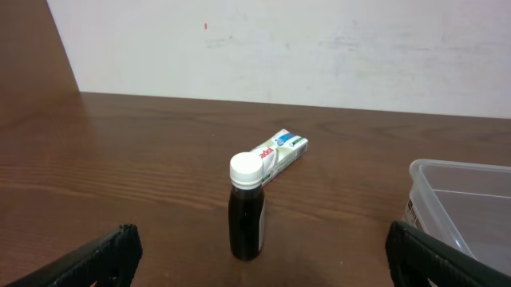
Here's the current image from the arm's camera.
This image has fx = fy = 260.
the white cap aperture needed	1.1 inches
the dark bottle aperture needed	1.3 inches
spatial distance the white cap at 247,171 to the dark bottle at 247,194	0.9 inches
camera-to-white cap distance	8.9 inches
